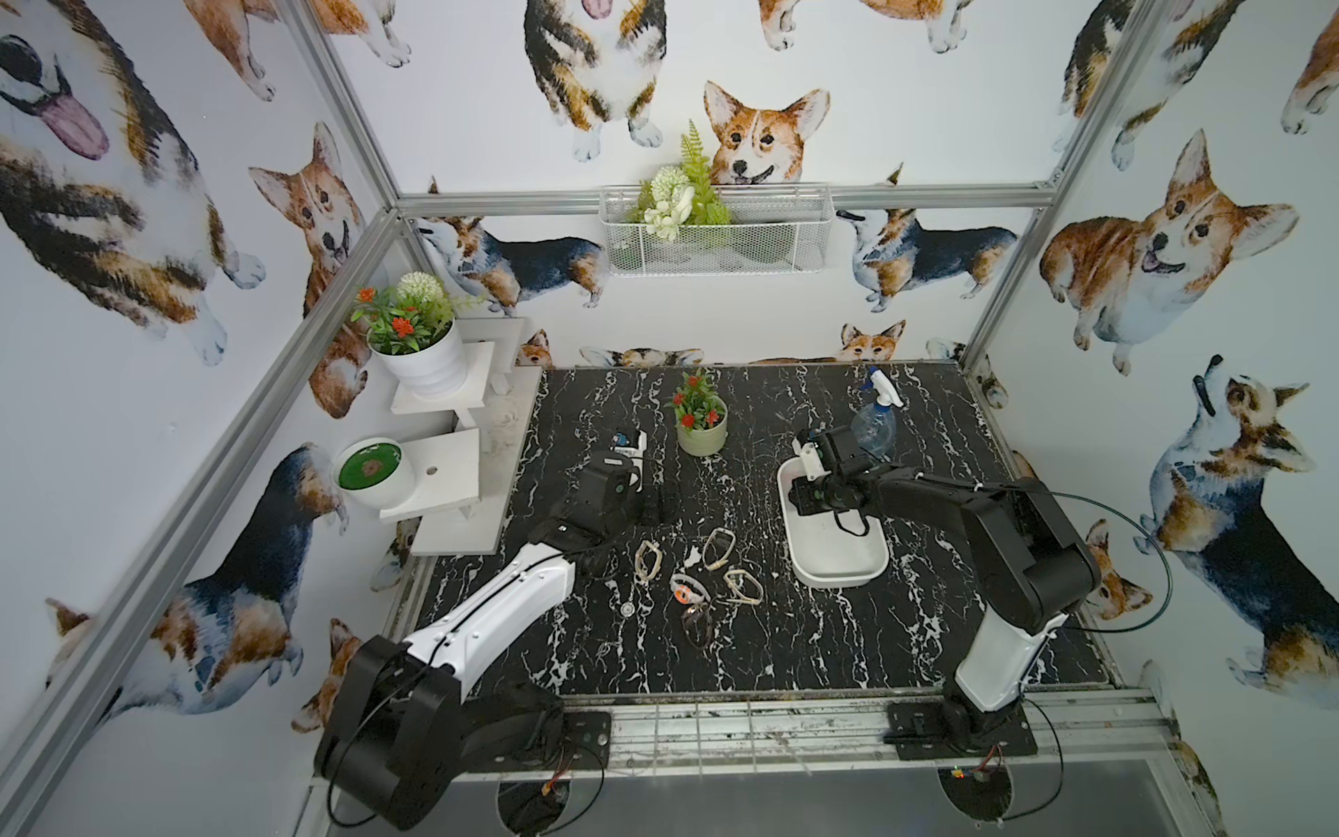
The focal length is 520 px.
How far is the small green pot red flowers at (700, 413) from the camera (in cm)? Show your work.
Endpoints: (674, 413), (727, 413)
True size ≈ 10.3 cm
Apparent size = 727 - 674 = 53 px
Depth = focal length * true size / apparent size = 520 * 10.3 / 53 = 101.1 cm
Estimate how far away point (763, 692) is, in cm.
80.3
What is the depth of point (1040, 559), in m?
0.502
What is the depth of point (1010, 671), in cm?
58.4
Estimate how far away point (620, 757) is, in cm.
74.4
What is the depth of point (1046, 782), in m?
0.722
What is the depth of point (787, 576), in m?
0.913
